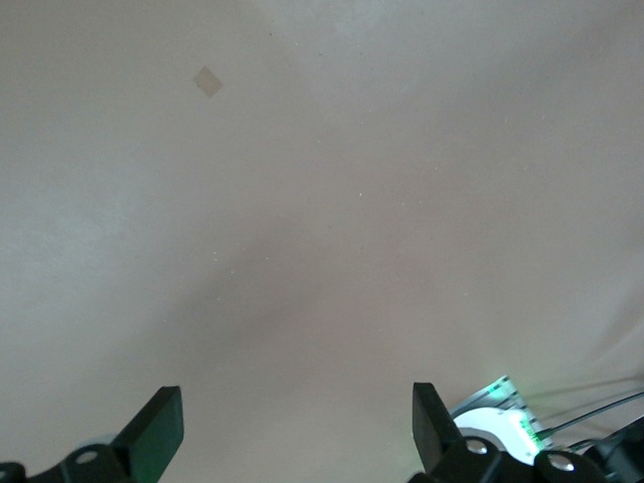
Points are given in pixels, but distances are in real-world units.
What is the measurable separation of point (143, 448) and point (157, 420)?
10 millimetres

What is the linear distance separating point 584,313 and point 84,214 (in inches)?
30.39

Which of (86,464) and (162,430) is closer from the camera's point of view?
(86,464)

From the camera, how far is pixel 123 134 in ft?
1.606

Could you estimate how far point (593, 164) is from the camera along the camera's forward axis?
556 millimetres

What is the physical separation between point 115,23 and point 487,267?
1.938 ft

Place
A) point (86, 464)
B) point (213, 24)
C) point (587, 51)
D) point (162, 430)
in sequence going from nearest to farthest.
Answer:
point (86, 464), point (162, 430), point (213, 24), point (587, 51)

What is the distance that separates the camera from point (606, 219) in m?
0.585

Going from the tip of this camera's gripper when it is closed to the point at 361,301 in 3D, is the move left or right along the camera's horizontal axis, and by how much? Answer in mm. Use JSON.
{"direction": "right", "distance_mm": 66}

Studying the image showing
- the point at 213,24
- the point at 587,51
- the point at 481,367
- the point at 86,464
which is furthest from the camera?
the point at 481,367

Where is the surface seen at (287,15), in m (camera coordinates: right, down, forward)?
(-0.045, -0.276, 0.464)

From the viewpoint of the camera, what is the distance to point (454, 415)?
26.67 inches

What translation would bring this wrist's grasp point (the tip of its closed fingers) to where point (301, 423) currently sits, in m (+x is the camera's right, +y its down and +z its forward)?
(-0.030, 0.237, 0.492)

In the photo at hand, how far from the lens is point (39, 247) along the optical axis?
1.721 feet

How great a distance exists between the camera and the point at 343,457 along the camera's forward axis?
2.254ft

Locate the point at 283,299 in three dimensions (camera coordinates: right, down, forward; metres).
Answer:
(-0.062, 0.080, 0.581)

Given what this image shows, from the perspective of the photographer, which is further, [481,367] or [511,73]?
[481,367]

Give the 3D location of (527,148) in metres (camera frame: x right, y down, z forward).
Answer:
(0.283, -0.136, 0.541)

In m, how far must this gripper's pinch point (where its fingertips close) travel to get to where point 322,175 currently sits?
0.397

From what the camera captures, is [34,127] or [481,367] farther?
[481,367]

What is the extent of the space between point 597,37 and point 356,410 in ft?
2.112

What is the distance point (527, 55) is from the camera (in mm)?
502

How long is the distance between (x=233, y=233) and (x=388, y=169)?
0.760ft

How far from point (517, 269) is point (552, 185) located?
0.133 meters

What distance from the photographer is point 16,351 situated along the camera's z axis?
569mm

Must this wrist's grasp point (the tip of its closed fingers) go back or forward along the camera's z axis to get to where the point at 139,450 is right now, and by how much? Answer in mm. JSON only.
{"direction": "back", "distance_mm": 49}

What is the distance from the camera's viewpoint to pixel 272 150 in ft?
1.681
